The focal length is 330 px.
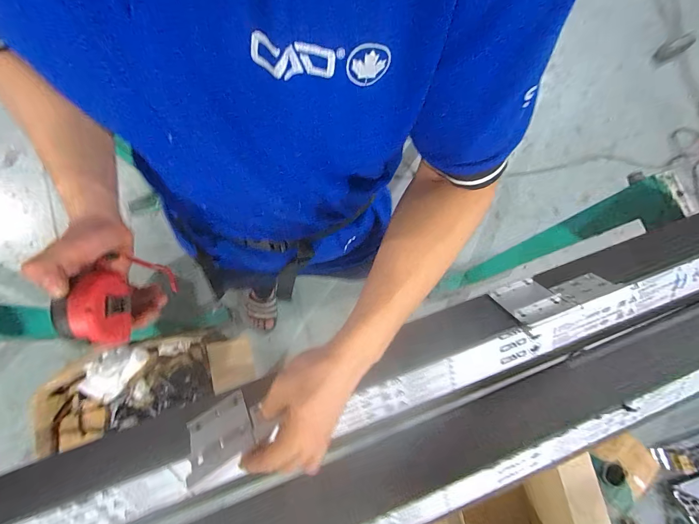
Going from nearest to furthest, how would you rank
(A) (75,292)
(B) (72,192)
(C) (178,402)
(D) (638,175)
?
(A) (75,292), (B) (72,192), (D) (638,175), (C) (178,402)

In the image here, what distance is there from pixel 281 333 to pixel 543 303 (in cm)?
105.8

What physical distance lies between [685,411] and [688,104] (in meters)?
1.37

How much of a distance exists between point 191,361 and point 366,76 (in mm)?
1042

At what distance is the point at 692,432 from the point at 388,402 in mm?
1342

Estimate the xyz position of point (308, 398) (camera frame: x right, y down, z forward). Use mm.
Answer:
(-38, 128, 309)

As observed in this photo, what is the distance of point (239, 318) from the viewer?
1.33m

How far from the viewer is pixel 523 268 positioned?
138.3 centimetres

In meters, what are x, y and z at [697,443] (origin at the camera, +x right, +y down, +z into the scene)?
(1.146, 0.596, 1.085)

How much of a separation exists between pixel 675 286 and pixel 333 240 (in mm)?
477

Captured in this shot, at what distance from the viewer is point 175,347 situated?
1.04 metres

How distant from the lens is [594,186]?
143.9cm

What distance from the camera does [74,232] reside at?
0.32 m

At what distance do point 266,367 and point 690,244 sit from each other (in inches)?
47.15

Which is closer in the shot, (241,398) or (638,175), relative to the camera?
(241,398)

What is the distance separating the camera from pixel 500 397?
0.66m

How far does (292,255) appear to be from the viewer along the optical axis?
44.9cm

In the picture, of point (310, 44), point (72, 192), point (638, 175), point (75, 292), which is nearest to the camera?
point (310, 44)

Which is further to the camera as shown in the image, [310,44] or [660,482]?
[660,482]

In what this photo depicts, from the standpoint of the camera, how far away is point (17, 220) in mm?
1348

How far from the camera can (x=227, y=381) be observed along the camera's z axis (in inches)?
45.39

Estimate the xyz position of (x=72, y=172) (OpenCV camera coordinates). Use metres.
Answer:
(-0.292, -0.094, 0.347)

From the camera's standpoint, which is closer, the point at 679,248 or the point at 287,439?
the point at 287,439
